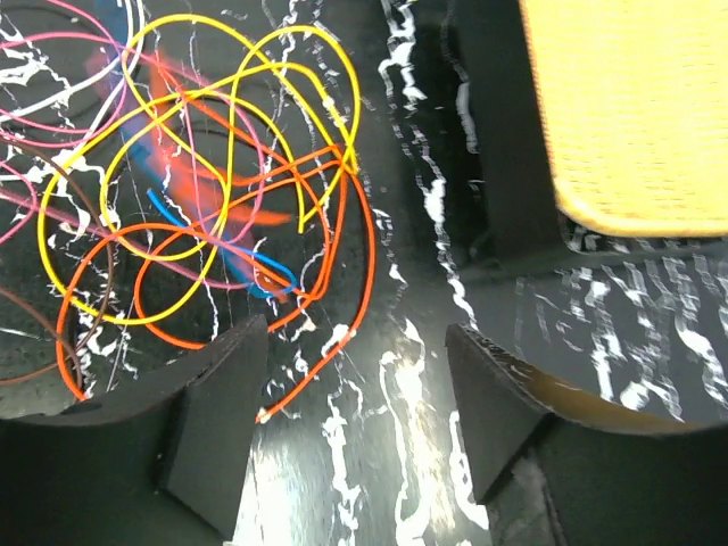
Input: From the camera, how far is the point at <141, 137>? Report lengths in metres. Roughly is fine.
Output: About 0.21 m from the camera.
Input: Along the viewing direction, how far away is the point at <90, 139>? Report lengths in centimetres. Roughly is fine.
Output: Approximately 21 cm.
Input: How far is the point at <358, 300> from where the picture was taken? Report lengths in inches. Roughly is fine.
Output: Maybe 10 in.
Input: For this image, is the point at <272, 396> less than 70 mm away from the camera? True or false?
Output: false
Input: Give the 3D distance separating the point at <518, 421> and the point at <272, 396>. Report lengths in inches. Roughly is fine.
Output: It's about 3 in.
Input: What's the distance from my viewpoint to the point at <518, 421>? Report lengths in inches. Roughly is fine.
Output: Close to 3 in.
